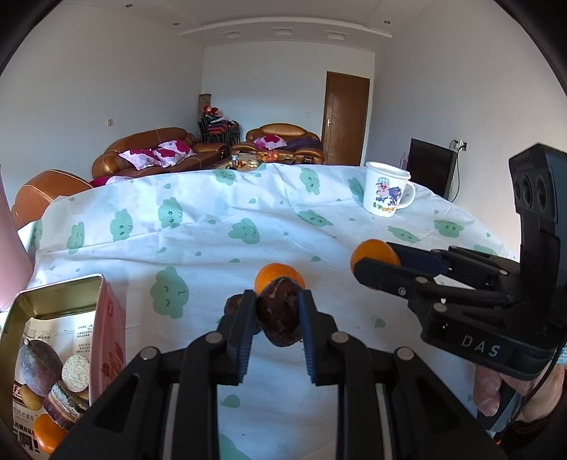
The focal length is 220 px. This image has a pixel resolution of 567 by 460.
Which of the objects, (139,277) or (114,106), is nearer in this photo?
(139,277)

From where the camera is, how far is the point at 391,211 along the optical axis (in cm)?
40.4

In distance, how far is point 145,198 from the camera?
0.325 metres

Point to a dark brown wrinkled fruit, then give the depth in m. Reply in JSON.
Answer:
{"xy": [278, 315], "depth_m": 0.112}

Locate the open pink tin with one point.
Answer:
(63, 340)

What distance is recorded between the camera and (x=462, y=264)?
0.118 m

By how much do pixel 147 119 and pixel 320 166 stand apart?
10.811 ft

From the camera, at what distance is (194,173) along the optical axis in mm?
366

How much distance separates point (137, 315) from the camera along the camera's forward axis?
0.173 metres

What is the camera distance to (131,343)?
0.147m

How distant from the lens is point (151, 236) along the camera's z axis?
0.294 m

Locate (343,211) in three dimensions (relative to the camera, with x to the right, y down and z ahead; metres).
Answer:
(0.130, -0.061, 0.411)

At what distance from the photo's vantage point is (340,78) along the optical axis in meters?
3.216

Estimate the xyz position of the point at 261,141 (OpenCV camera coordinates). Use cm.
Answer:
(-26.6, -165.9, 330.3)

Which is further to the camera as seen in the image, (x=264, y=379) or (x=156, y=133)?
(x=156, y=133)

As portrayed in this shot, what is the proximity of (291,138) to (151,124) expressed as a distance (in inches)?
93.64

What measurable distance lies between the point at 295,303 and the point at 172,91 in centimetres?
415.9

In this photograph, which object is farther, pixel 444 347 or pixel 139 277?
pixel 139 277

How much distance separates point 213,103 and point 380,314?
4.883 meters
